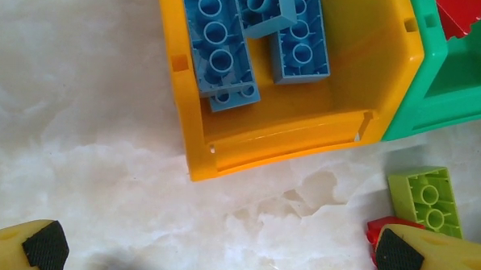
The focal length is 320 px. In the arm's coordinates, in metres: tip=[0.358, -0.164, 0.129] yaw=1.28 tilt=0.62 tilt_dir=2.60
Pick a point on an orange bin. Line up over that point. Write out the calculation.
Orange bin: pixel (344, 111)
Spot straight below the gripper: (188, 199)
Gap right in the image: about 0.084 m
Gap up in the image: about 0.053 m
Image right, in the arm's axes = (cos(yaw), sin(yaw)) = (cos(1.28), sin(1.28)) = (0.287, 0.958)
Image up, in the arm's axes = (-sin(yaw), cos(yaw)) = (-0.958, 0.287)
Move = gap right * image right + gap up * image up = 0.084 * (0.287, 0.958) + 0.053 * (-0.958, 0.287) = (-0.027, 0.096) m
New position = tip + move = (0.358, -0.164) + (-0.027, 0.096) = (0.331, -0.068) m
Distance to move = sqrt((-0.027)^2 + 0.096^2) = 0.100 m
Lined up before moving (within 0.02 m)? 0.100 >= 0.02, so no
